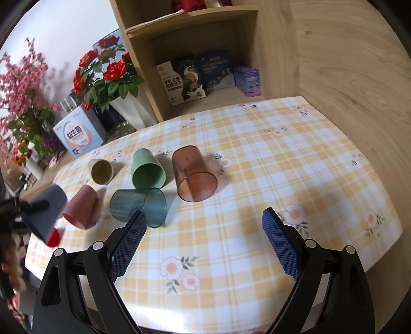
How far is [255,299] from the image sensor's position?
15.0cm

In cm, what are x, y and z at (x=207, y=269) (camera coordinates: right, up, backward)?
(0.7, -14.3, -19.7)

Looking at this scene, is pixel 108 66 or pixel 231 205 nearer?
pixel 231 205

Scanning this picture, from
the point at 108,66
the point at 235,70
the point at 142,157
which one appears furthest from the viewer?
the point at 235,70

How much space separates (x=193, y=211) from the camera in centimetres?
27.4

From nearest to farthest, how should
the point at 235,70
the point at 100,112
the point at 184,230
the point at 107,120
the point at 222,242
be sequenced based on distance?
the point at 222,242 → the point at 184,230 → the point at 235,70 → the point at 100,112 → the point at 107,120

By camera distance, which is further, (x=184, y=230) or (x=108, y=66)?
(x=108, y=66)

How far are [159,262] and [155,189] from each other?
0.124 metres

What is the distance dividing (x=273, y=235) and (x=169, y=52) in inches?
33.89

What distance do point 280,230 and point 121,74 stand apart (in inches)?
19.81

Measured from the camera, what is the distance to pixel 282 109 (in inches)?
17.18

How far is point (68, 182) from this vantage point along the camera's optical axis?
1.592 ft

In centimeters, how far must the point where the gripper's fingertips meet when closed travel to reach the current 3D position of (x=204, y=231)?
12.9

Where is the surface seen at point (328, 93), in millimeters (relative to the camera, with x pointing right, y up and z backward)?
(369, 227, -313)

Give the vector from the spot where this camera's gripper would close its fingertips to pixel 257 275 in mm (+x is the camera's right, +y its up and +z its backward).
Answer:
(74, -107, -45)

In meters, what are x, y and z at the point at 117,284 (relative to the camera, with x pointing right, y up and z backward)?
(-0.150, -0.201, -0.196)

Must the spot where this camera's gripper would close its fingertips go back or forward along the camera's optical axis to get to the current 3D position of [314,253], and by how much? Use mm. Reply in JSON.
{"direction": "back", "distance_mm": 71}

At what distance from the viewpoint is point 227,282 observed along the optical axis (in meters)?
0.178

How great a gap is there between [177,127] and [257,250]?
428 mm

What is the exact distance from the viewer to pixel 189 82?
0.634 metres

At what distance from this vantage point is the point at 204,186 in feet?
0.881

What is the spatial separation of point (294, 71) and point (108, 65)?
62.6 cm

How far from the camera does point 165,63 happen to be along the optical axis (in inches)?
22.00

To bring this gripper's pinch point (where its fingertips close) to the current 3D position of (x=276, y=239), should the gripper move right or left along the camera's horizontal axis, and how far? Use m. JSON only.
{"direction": "right", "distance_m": 0.046}

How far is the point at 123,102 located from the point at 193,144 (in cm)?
31.3

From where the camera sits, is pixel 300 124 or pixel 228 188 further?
pixel 300 124

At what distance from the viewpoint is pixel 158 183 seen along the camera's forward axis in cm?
33.4
